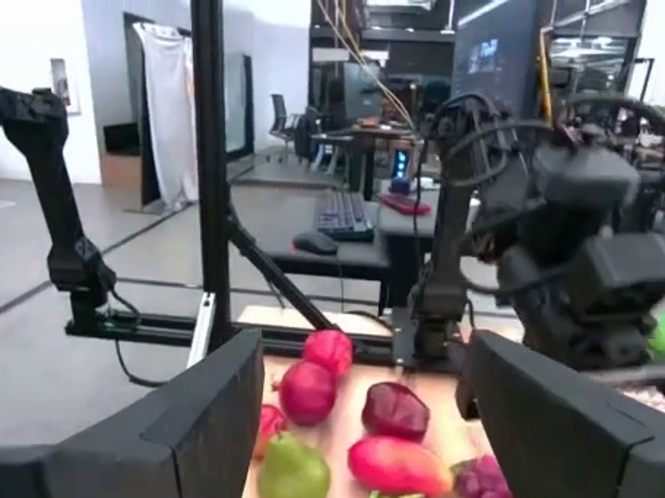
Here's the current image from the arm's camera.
Q1. Are the gripper fingertips closer than 50 cm to the green pear? True or false?
A1. True

